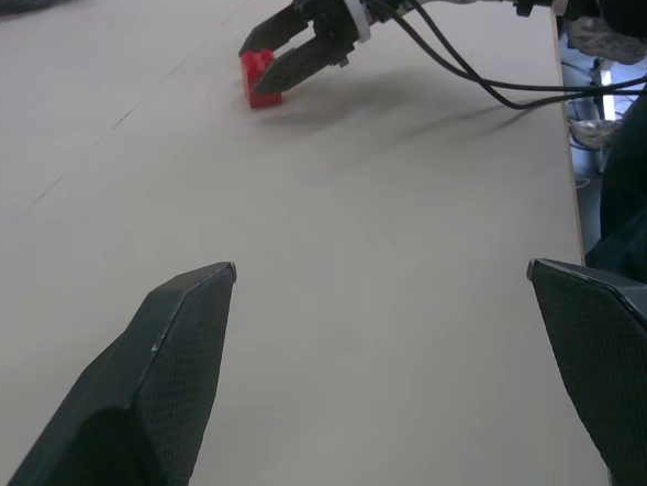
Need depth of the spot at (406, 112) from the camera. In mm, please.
381 mm
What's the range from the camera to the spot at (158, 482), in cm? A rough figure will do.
6 cm
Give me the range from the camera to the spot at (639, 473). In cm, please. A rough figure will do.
6 cm
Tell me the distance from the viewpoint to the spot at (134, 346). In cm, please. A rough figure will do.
7 cm
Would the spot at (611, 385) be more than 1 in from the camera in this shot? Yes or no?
yes
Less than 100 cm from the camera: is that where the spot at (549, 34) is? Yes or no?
yes
